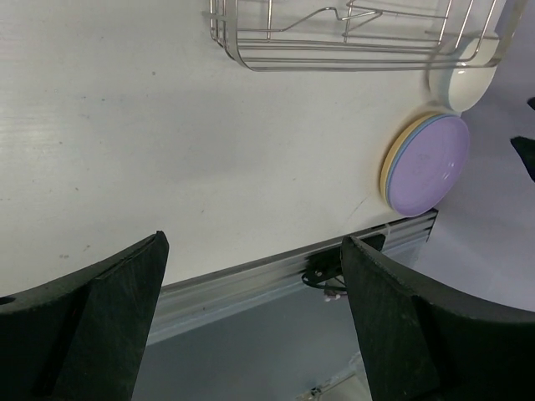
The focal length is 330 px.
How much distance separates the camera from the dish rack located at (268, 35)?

36.7 centimetres

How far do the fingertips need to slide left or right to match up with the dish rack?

right: 0.5 centimetres

